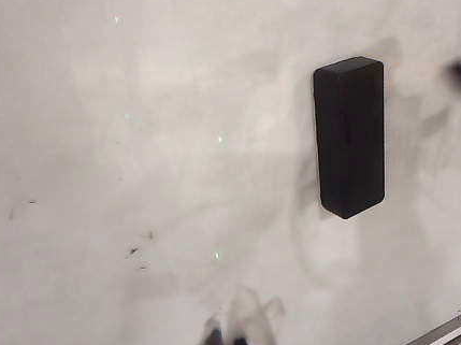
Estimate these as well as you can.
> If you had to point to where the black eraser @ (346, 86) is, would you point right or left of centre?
Right
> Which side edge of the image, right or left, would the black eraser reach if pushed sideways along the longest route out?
Left
